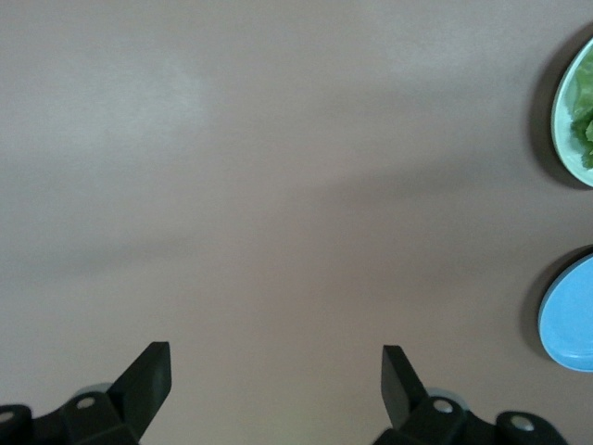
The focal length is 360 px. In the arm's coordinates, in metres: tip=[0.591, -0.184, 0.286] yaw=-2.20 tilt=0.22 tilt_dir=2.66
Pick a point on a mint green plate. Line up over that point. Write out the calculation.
Mint green plate: pixel (569, 147)
Where the gripper would land: (282, 208)
Offset right in the image ~ 0.335 m
Offset up in the image ~ 0.065 m
Image right, in the arm's axes = (cos(yaw), sin(yaw)) = (cos(-2.20), sin(-2.20)) = (-0.589, -0.808)
Image up, in the arm's axes = (-sin(yaw), cos(yaw)) = (0.808, -0.589)
Move = offset right * image right + offset up * image up = 0.335 * (-0.589, -0.808) + 0.065 * (0.808, -0.589) = (-0.145, -0.309) m
Target = tip + move = (0.591, -0.184) + (-0.145, -0.309) = (0.446, -0.493) m
Length of the move = sqrt((-0.145)**2 + (-0.309)**2) = 0.341 m
Lined up before moving (within 0.02 m)? 0.341 >= 0.02, so no
